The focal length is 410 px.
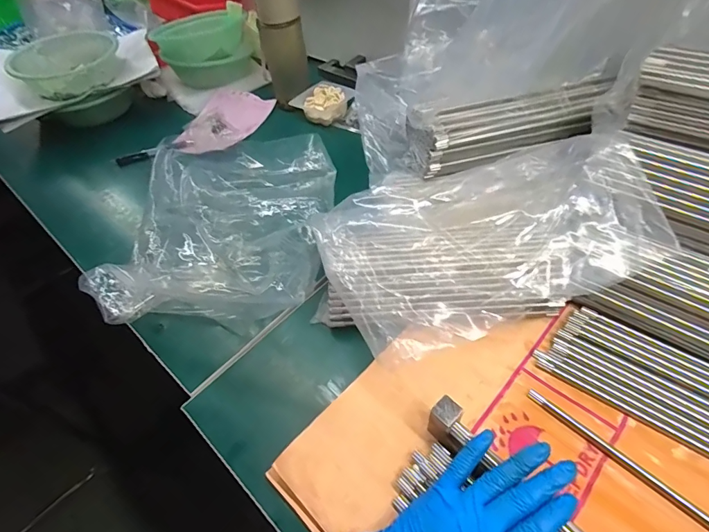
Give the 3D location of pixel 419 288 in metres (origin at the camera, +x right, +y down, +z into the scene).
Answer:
(0.064, 0.022, 0.419)

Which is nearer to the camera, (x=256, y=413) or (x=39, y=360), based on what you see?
(x=256, y=413)

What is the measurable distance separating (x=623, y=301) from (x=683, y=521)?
0.18 metres

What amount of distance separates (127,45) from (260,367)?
725mm

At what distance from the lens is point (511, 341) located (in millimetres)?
426

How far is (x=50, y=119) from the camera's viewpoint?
71.8 centimetres

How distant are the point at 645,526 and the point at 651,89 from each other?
0.36 m

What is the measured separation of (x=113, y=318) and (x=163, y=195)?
8.96 inches

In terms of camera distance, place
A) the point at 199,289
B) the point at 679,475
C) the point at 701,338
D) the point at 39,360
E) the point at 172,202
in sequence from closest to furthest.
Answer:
the point at 679,475 < the point at 701,338 < the point at 199,289 < the point at 172,202 < the point at 39,360

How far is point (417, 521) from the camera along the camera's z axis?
30.3cm

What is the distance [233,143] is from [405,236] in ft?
1.34

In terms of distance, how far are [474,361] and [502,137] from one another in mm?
248

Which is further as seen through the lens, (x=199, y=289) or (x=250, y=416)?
(x=199, y=289)

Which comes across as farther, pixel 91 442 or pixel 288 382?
pixel 91 442

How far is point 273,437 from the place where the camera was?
0.38m

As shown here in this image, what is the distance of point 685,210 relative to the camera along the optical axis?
0.40 meters

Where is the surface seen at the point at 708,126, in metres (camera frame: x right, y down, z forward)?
(0.309, -0.122, 0.375)

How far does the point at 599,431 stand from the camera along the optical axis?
373 millimetres

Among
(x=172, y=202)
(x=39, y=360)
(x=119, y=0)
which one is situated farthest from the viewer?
(x=119, y=0)

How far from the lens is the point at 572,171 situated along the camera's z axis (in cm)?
38.2

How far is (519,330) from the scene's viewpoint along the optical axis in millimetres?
435

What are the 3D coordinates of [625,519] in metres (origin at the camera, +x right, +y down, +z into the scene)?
(0.204, 0.192, 0.331)

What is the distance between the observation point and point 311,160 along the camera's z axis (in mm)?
608
